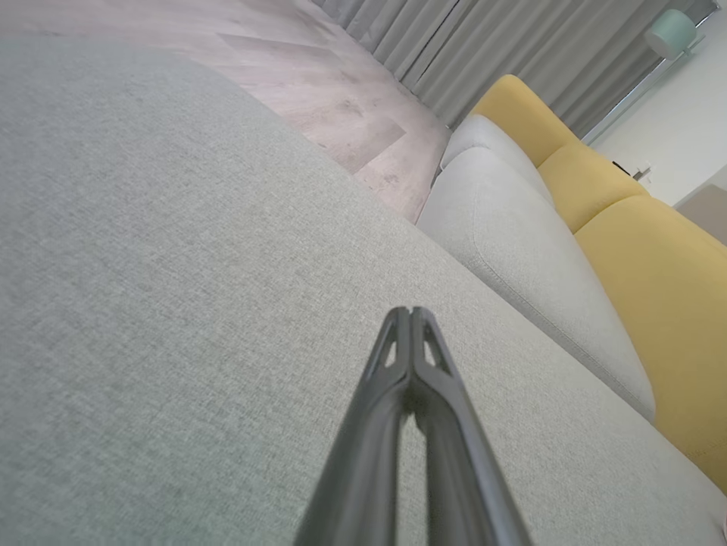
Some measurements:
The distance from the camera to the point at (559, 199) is 73 inches.
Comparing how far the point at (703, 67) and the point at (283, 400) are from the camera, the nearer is the point at (283, 400).
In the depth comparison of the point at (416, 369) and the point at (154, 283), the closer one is the point at (416, 369).
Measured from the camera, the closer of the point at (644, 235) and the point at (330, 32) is the point at (644, 235).
